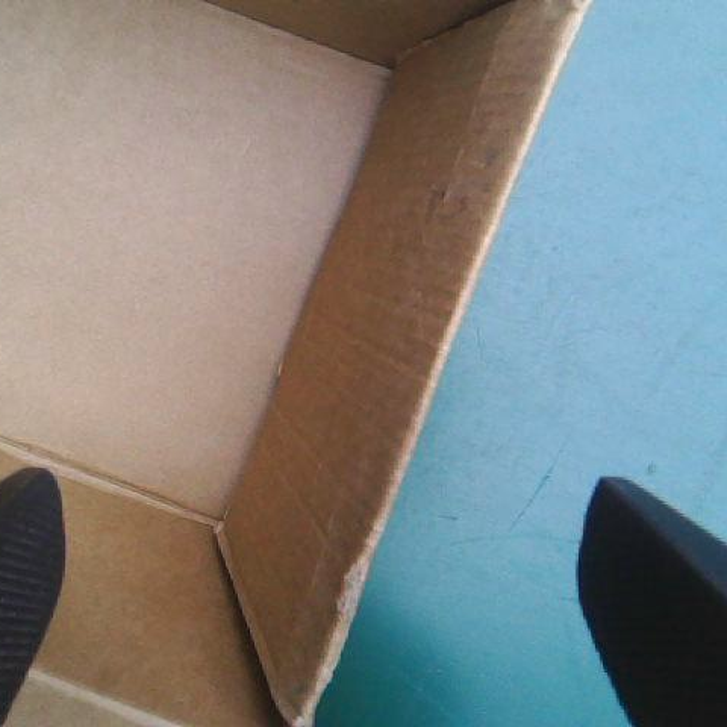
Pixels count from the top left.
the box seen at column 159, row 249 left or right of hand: left
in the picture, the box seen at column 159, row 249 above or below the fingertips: above
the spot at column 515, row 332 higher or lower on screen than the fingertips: higher
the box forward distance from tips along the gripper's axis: 0.158 m
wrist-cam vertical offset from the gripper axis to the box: 0.005 m up
